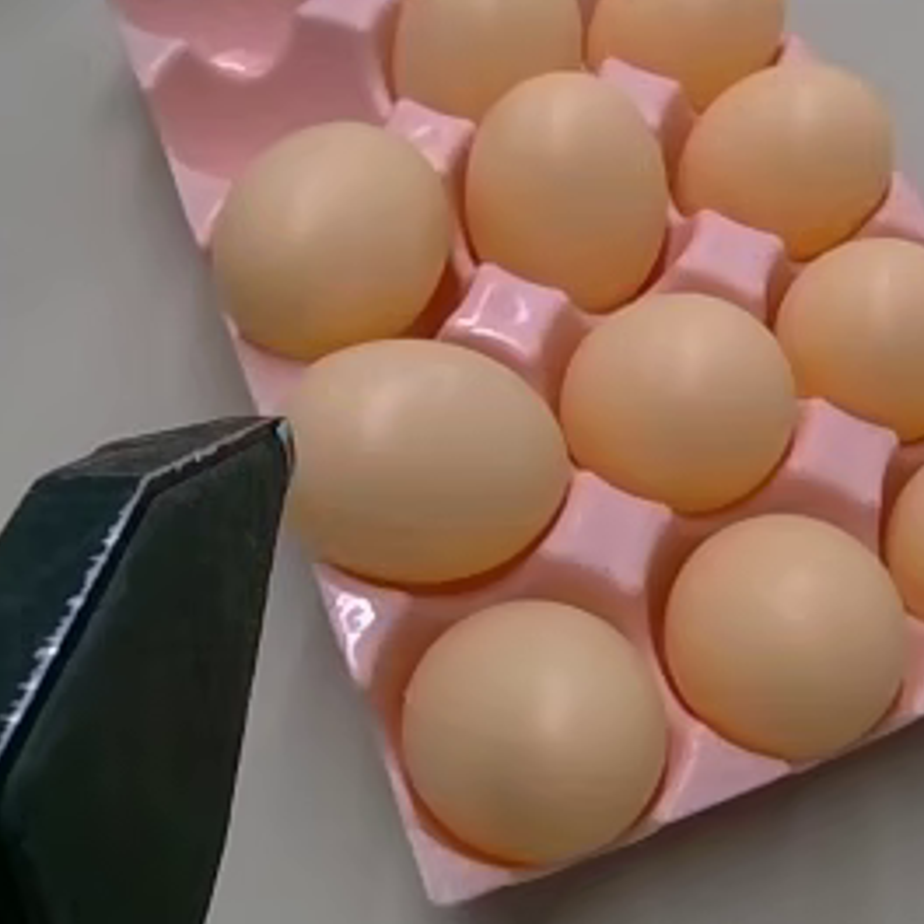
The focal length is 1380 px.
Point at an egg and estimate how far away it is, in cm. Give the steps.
Position in the image: (432, 456)
Endpoints: (428, 341), (428, 582)
Span in pixels = 582 - 341 = 241 px
True span: about 4.1 cm
Depth = focal length * true span / span in pixels = 1380 * 4.1 / 241 = 23.5 cm
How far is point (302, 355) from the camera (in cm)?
24.6
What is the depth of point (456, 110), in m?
0.29
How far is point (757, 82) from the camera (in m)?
0.29
